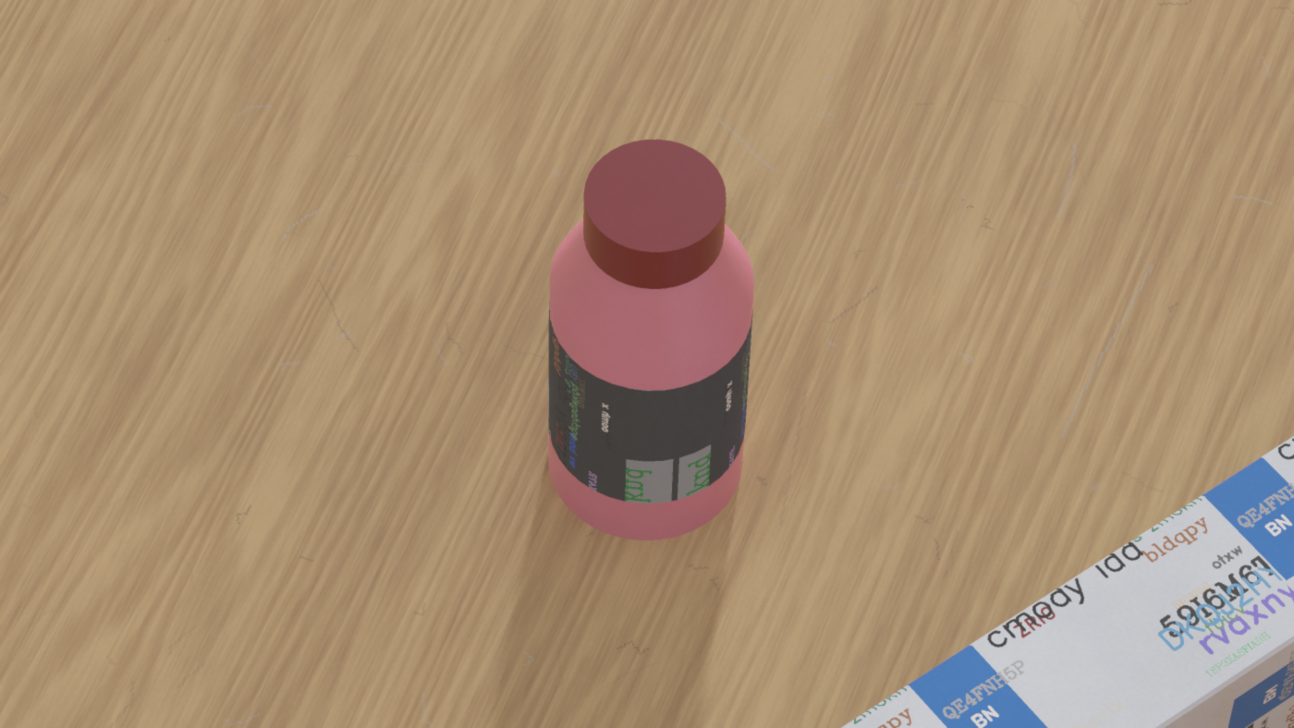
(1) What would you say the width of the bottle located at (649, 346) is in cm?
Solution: About 4.3 cm
